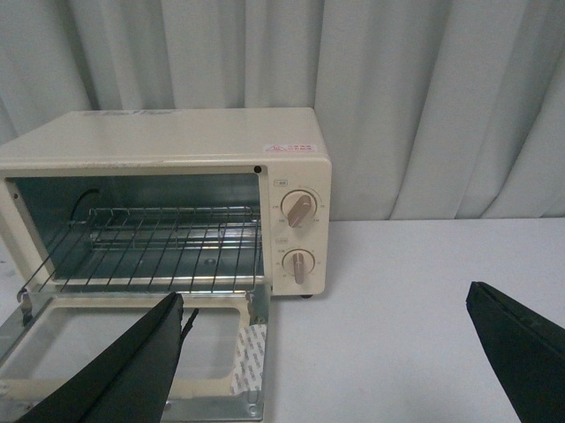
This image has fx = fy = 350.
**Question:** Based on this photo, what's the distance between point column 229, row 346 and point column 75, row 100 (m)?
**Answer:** ~0.385 m.

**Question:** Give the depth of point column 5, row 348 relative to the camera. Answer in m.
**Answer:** ~0.325 m.

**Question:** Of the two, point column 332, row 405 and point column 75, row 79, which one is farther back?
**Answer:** Point column 75, row 79.

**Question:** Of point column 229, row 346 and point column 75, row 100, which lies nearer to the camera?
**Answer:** Point column 229, row 346.

